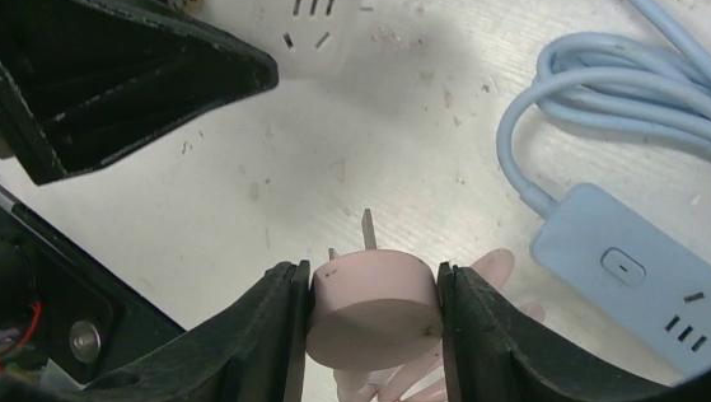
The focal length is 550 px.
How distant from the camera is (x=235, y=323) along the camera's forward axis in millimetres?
97

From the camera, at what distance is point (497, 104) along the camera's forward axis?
0.925 ft

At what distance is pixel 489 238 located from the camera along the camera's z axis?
0.938 feet

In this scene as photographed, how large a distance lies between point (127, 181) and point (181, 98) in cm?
22.8

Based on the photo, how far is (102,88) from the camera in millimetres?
173

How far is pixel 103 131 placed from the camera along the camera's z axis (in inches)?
7.16

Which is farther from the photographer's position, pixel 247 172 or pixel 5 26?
pixel 247 172

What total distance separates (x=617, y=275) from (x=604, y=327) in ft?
0.138

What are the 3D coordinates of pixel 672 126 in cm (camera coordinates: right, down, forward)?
(13.5, -3.2, 22.7)

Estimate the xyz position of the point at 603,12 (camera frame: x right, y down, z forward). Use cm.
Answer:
(12.0, -9.1, 25.9)

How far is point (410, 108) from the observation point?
11.92 inches

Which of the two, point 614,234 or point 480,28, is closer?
point 614,234

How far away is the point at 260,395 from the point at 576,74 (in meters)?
0.198

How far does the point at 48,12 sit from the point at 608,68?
20.1 cm

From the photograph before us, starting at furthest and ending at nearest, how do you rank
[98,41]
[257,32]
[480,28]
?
[480,28] → [257,32] → [98,41]

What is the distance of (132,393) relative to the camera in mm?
65

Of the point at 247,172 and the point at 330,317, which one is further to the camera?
the point at 247,172

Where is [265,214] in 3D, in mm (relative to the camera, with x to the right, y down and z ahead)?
(-55, 8, 346)

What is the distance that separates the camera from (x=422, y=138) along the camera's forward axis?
300 mm

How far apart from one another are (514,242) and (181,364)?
0.747 feet

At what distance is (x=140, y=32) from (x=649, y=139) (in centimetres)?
22.0

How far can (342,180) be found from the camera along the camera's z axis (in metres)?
0.322

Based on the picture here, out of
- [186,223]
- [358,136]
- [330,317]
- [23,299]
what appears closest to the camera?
[330,317]
